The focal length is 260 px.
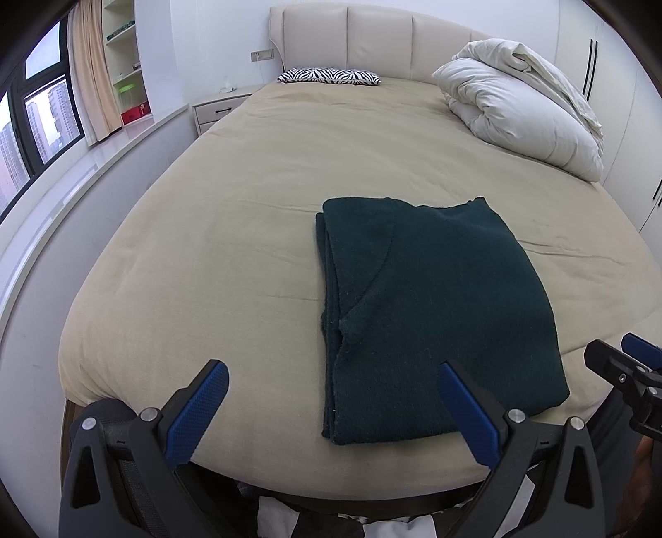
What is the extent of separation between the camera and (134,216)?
30.6 centimetres

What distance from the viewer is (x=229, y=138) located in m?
0.482

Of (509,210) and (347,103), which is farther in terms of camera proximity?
(347,103)

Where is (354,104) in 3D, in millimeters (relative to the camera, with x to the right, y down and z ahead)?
(78, -613, 690)

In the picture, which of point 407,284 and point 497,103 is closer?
point 407,284

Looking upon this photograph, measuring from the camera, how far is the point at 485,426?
2.50 inches

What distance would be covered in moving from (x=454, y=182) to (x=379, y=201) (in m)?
0.176

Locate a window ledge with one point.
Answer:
(74, 182)

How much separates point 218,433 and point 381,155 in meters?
0.471

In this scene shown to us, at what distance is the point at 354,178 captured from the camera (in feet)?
1.160

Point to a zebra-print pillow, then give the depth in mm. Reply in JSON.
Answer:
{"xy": [328, 76], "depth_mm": 1075}

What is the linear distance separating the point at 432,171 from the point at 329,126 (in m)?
0.286

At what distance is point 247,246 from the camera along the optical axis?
26.2 centimetres

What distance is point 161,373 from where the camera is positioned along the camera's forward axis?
173mm

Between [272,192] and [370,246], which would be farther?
[272,192]

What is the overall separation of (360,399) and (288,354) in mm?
65

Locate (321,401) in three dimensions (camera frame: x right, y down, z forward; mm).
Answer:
(-7, 83, 172)

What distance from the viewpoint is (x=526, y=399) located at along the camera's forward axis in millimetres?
156

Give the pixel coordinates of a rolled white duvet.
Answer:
[521,99]

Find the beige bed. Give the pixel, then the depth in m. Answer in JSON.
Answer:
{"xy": [232, 231], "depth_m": 0.276}

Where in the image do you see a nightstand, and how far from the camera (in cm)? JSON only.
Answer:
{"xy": [217, 110], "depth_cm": 133.8}

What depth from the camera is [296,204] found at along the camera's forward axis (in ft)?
1.011

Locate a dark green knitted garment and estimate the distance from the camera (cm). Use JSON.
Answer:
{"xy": [430, 306], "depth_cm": 21.7}
